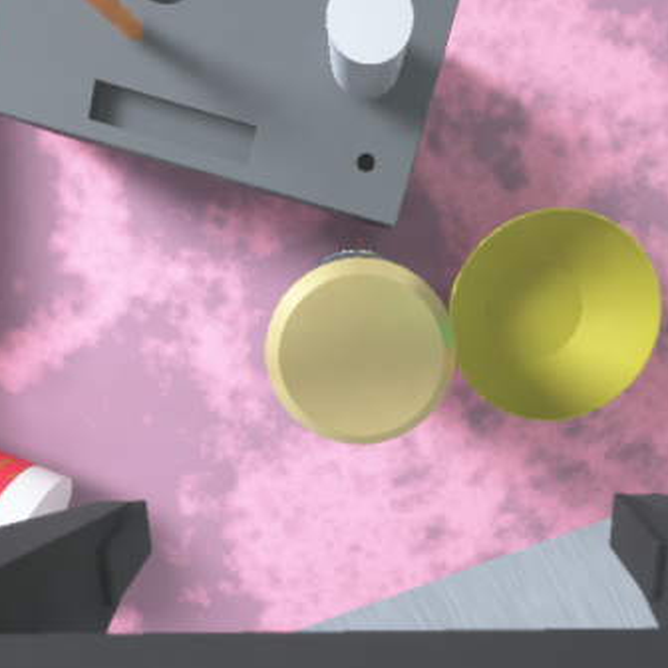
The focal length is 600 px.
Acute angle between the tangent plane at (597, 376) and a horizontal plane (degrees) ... 55 degrees
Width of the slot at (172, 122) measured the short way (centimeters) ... 1.4 cm
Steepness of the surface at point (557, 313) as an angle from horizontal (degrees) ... 0 degrees
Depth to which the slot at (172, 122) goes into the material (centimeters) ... 0.6 cm
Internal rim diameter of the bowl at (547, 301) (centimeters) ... 9.2 cm
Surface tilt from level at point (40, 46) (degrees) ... 0 degrees
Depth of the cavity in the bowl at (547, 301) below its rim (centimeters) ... 3.0 cm
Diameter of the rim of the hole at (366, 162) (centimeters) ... 0.7 cm
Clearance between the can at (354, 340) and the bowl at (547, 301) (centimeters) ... 1.3 cm
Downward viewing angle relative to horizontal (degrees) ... 81 degrees
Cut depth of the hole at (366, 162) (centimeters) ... 0.7 cm
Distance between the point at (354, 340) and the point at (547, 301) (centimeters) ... 16.1 cm
